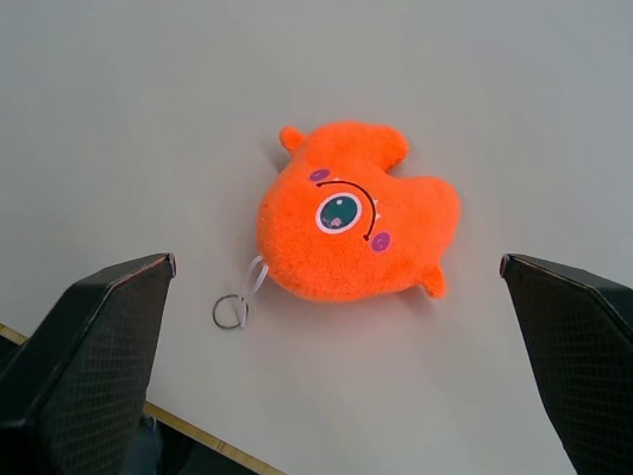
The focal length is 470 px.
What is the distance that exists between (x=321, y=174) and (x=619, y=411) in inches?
6.70

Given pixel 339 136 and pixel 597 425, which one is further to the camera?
pixel 339 136

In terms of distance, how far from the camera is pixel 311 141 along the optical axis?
240mm

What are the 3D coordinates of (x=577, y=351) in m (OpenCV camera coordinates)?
(0.042, 0.018, 0.076)

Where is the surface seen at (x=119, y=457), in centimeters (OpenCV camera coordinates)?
(-3.0, 3.4, 7.3)

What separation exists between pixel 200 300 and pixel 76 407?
18.4 cm

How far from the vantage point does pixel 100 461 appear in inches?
2.64

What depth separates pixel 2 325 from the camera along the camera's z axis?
0.807 feet

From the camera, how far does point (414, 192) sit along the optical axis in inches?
8.75

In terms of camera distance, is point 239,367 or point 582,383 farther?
point 239,367

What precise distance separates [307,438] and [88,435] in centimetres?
17.1

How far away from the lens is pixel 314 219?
215 millimetres

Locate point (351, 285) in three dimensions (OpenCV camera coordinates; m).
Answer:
(0.016, 0.021, 0.213)

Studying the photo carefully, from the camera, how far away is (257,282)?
9.59 inches

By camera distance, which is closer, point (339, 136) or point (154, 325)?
point (154, 325)

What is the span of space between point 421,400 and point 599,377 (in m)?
0.16

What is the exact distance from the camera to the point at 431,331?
23.1cm

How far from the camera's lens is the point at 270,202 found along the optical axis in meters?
0.22

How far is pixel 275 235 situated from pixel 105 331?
0.15 meters

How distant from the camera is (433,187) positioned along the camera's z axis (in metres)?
0.23

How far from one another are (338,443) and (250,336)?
0.213ft
